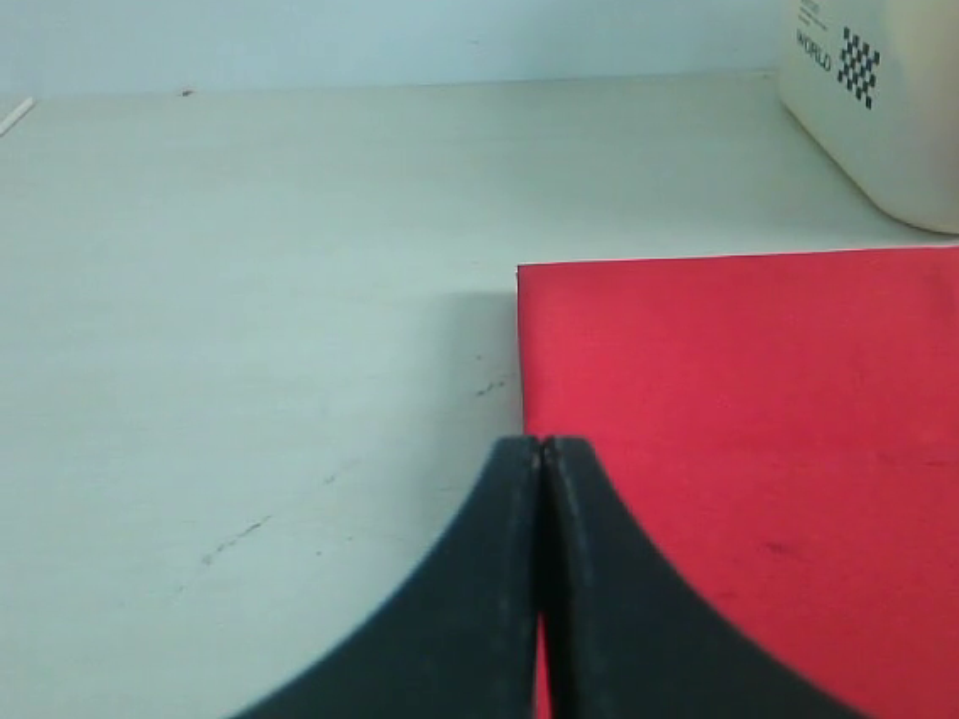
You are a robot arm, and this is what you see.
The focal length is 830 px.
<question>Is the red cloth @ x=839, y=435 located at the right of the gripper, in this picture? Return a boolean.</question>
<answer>true</answer>
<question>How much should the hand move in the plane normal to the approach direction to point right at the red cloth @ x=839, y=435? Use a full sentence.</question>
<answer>Aligning the claw with the red cloth @ x=839, y=435 in the end effector's frame takes 12.1cm to the right and 10.9cm down.</answer>
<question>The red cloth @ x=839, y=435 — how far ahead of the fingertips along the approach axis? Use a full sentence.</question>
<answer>The forward distance from the fingertips along the tool axis to the red cloth @ x=839, y=435 is 19.5cm.</answer>
